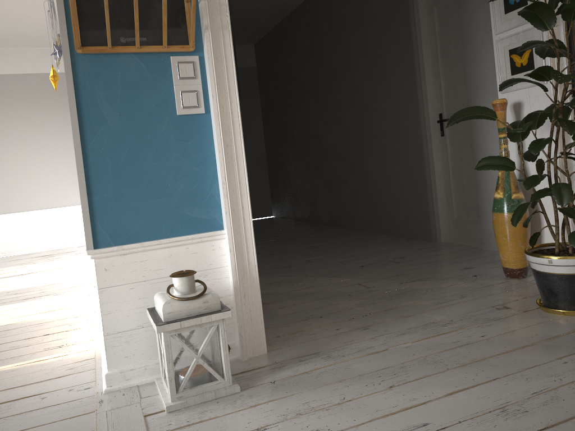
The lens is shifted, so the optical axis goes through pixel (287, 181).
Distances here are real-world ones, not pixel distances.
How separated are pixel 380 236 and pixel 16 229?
17.5 feet

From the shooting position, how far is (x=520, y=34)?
3.13 metres

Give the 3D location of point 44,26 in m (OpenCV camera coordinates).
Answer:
(-3.16, -2.02, 6.46)

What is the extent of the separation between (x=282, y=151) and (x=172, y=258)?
5800 mm

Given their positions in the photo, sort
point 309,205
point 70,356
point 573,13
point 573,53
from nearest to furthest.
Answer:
point 573,13, point 70,356, point 573,53, point 309,205

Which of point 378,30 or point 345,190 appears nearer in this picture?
point 378,30

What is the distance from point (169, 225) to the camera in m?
2.17

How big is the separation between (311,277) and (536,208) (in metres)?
1.61

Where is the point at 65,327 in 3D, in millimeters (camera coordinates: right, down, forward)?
(-1379, 909, 3093)

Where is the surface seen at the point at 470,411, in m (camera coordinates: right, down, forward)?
(0.59, 0.74, 1.61)

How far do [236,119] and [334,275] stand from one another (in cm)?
185

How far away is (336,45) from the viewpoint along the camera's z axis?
5.88 meters

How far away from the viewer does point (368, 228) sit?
18.6ft

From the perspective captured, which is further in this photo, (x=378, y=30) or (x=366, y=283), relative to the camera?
(x=378, y=30)

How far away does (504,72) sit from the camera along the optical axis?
10.8 ft

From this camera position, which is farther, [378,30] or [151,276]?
[378,30]

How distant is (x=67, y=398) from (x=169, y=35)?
62.4 inches

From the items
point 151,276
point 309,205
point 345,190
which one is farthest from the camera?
point 309,205

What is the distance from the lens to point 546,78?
7.96 feet

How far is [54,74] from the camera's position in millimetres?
2228

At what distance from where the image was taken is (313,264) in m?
4.21

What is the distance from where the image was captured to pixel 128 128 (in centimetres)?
211

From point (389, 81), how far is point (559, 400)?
376 cm
